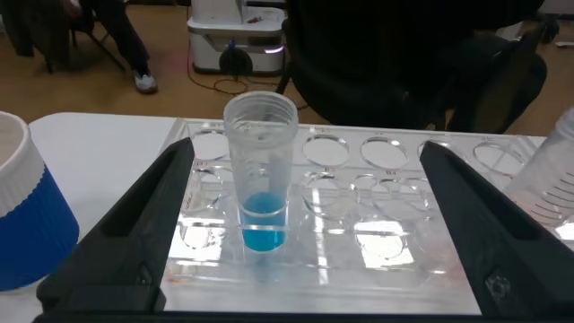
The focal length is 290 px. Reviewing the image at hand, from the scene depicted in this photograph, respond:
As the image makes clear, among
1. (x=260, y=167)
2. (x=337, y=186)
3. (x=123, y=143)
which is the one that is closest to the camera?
(x=260, y=167)

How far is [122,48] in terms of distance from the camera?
5.091 feet

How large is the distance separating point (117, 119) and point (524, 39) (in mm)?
859

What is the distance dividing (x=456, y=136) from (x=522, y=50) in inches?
22.79

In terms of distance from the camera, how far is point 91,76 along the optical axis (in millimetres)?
1767

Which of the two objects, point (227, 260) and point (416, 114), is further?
point (416, 114)

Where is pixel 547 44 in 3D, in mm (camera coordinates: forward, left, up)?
(2320, -2152, 937)

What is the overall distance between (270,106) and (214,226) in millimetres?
119

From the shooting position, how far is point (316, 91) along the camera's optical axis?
0.857 metres

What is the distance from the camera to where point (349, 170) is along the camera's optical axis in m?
0.251

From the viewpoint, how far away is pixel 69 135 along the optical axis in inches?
11.19

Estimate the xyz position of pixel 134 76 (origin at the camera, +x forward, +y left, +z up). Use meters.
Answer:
(1.668, 0.855, 0.484)

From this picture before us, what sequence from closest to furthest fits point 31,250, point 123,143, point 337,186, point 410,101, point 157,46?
point 31,250
point 337,186
point 123,143
point 410,101
point 157,46

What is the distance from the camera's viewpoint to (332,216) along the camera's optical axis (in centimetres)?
21.9

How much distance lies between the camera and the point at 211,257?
0.194m

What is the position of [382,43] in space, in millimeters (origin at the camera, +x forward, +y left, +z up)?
(593, -208, 240)

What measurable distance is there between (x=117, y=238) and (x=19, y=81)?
89.35 inches

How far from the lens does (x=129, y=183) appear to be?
0.240 metres

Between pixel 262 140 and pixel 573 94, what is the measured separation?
246.7 cm

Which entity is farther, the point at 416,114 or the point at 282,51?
the point at 282,51

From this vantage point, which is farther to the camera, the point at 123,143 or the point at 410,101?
the point at 410,101

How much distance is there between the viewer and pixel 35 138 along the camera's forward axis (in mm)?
278

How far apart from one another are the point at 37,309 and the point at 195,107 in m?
1.481
